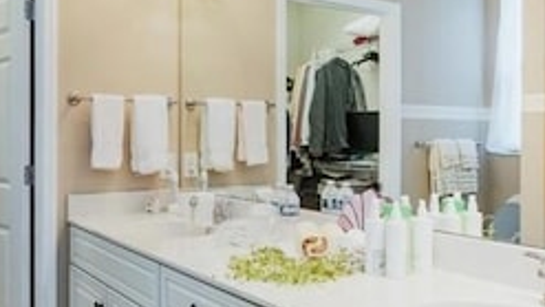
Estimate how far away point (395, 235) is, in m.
1.558
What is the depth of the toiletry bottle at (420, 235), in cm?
160.5
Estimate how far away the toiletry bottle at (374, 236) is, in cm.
159.2
